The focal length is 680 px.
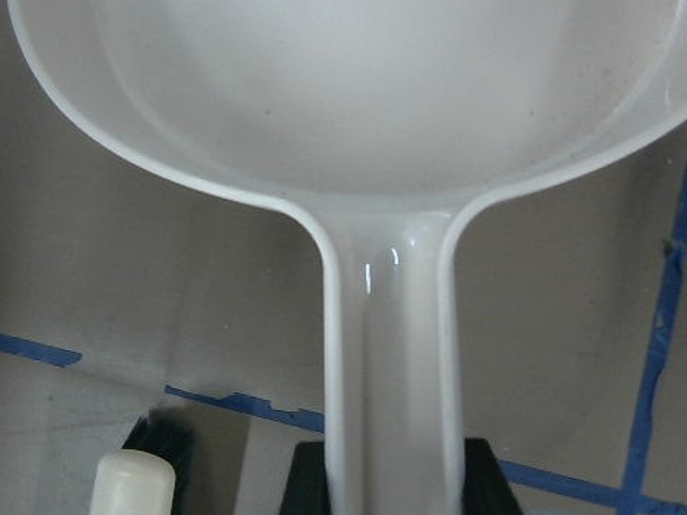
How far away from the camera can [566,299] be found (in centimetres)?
34.8

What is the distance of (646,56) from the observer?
216mm

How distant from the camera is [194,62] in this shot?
0.757 feet

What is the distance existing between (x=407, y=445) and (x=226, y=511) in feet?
0.809

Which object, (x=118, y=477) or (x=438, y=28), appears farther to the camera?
(x=118, y=477)

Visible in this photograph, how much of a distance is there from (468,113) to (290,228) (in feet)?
0.505

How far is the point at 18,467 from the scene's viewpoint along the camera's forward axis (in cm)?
38.3

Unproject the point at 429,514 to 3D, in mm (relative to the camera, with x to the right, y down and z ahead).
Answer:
(19, 56, 150)

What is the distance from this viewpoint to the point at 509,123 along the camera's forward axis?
0.230 m

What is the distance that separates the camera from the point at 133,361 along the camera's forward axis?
0.375m

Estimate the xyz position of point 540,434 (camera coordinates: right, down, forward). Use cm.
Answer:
(10.1, 9.0, 35.1)

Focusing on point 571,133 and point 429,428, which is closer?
point 429,428

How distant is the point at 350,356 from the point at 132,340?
248 mm

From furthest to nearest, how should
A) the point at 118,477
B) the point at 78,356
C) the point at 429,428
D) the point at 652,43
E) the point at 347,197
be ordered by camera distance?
the point at 78,356, the point at 118,477, the point at 652,43, the point at 347,197, the point at 429,428

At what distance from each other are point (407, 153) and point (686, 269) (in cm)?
19.1

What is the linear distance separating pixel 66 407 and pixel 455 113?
277 mm

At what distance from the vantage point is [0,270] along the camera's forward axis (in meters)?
0.383

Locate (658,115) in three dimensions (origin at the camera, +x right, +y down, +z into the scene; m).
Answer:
(0.084, -0.038, 0.181)

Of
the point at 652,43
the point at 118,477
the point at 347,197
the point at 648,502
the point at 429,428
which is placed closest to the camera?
the point at 429,428

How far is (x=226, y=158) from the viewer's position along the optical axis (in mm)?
222

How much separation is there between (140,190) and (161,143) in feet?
0.578

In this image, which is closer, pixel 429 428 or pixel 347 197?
pixel 429 428

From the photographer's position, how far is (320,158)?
0.756ft
